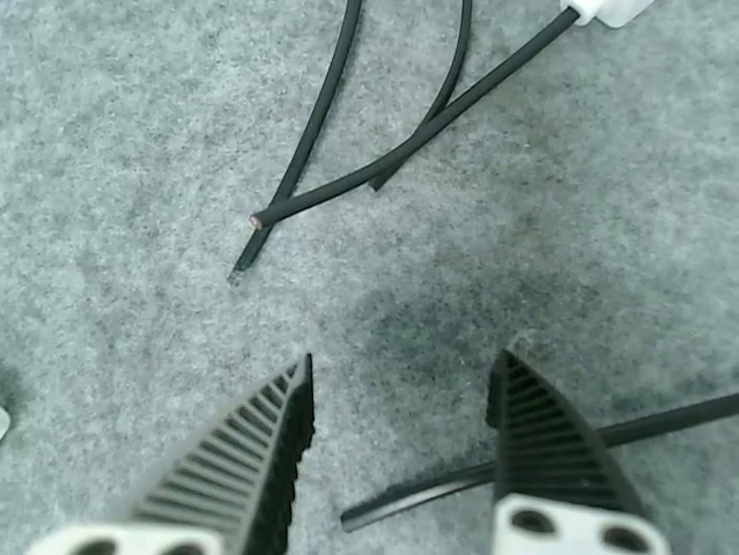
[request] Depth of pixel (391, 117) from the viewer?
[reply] 5.7 in.
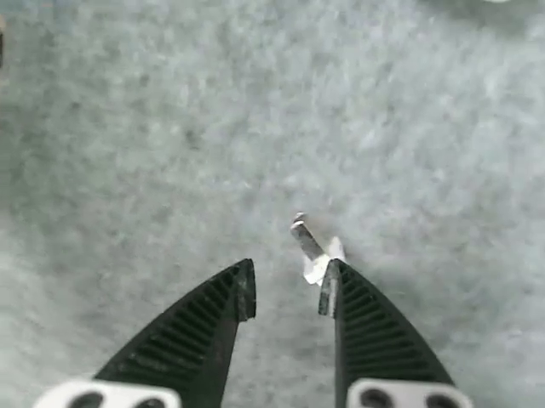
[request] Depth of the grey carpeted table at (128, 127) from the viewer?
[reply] 5.4 in.
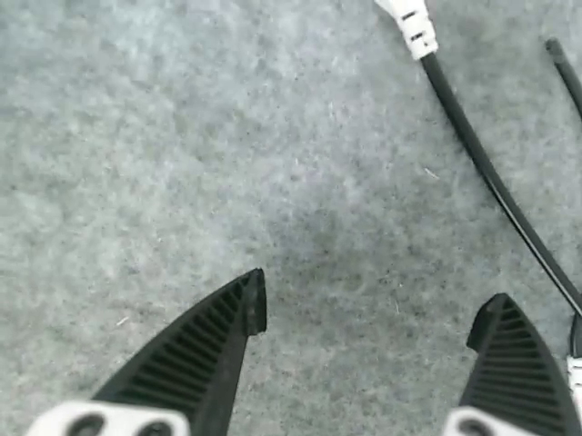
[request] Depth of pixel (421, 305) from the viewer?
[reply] 6.2 in.
